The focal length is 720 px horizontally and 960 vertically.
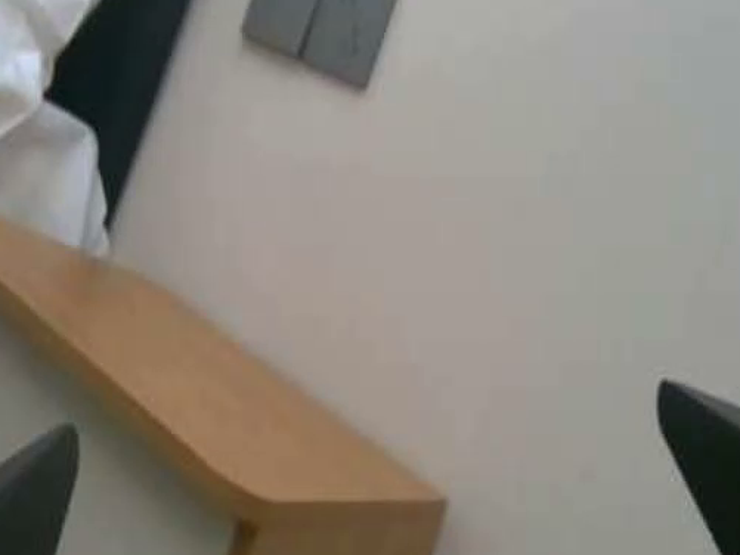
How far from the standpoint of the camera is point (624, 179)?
0.65m

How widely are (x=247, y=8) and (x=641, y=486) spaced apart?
57.0 centimetres

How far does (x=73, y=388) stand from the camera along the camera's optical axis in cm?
42.3

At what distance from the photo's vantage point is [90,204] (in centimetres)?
81.8

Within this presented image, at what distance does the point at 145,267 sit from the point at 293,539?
509mm

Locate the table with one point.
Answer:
(152, 365)

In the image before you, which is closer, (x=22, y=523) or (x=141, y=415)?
(x=22, y=523)

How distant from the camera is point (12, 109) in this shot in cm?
68.0

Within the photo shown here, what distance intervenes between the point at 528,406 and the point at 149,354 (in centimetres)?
33.5

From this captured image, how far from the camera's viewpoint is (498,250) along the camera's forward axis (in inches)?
26.88

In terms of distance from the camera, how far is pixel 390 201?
73.4 centimetres

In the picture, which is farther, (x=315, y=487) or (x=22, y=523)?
(x=315, y=487)

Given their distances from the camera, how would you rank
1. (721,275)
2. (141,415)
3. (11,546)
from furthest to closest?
(721,275) → (141,415) → (11,546)

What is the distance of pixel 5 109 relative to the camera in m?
0.67

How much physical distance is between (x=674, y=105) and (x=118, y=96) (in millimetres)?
595

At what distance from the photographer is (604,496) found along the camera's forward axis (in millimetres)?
610

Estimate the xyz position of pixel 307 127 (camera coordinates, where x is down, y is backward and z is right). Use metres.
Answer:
(-0.121, -0.787, -0.069)

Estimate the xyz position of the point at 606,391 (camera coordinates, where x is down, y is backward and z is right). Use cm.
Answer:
(7.5, -62.5, 20.0)
